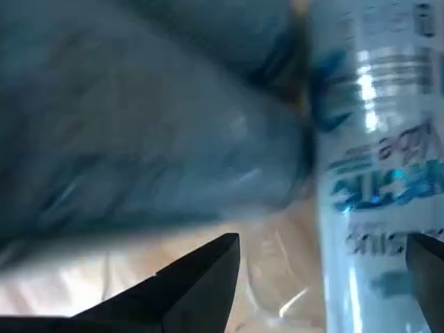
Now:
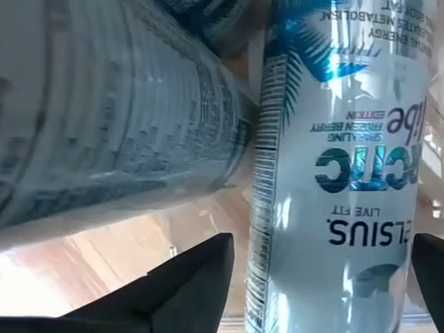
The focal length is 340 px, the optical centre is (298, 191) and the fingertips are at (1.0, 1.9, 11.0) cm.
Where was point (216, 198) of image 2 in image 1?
[289, 222]
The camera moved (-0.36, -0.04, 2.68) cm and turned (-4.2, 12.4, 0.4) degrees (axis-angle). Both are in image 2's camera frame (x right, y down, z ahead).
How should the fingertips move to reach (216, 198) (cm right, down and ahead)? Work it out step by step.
In image 1: (289, 222)
Lens distortion: small
With the camera's turn undone = (289, 222) rotated by (4.2, -12.4, -0.4) degrees = (214, 198)
Disparity in x = 214 - 216 = -2 px, too small to triangulate
Depth ≈ 15.0 cm
Right of the camera = (x - centre x) * depth / focal length = (216 - 298) * 15.0 / 340 = -3.6 cm
Down from the camera = (y - centre y) * depth / focal length = (198 - 191) * 15.0 / 340 = 0.3 cm
Offset = (right, down, depth) - fingertips = (-3.6, 0.3, 15.0) - (1.0, 1.9, 11.0) = (-4.6, -1.6, 4.0) cm
Between the fingers? no
